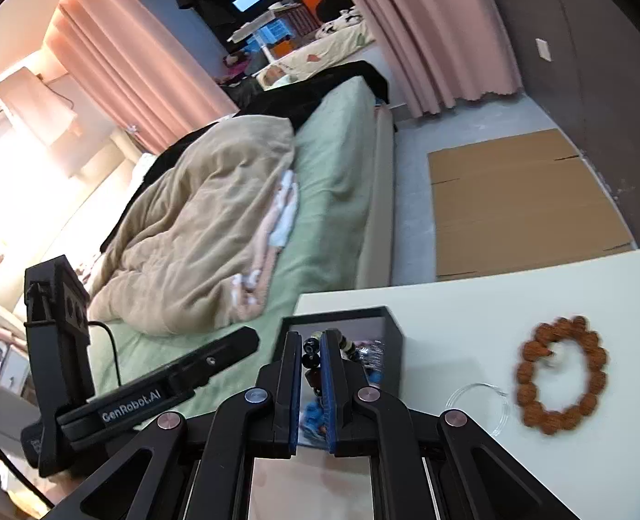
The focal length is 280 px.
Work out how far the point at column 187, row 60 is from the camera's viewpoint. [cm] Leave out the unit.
132.0
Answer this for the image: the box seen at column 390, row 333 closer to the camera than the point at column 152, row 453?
No.
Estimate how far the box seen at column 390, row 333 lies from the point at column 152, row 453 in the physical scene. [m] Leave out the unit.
0.191
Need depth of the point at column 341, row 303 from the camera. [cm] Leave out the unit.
31.7
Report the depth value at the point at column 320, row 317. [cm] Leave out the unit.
24.9
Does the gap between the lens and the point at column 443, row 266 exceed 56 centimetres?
Yes.
